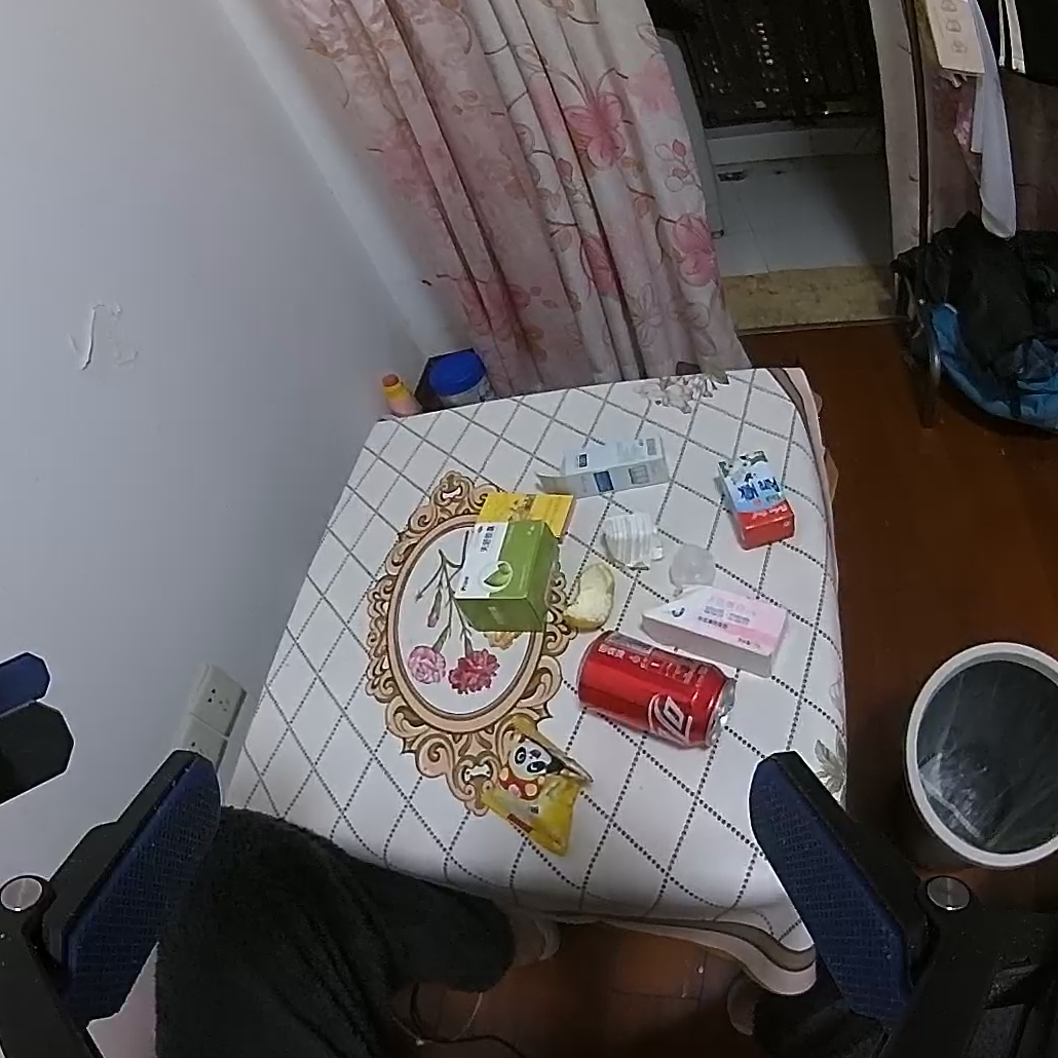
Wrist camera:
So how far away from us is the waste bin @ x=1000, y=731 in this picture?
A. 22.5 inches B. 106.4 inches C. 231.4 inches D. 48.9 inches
A. 22.5 inches
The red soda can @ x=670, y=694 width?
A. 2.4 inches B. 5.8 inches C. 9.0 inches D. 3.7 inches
A. 2.4 inches
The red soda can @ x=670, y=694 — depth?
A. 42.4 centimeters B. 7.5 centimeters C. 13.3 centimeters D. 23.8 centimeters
A. 42.4 centimeters
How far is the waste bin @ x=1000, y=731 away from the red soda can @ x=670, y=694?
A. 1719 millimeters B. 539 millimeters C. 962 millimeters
B. 539 millimeters
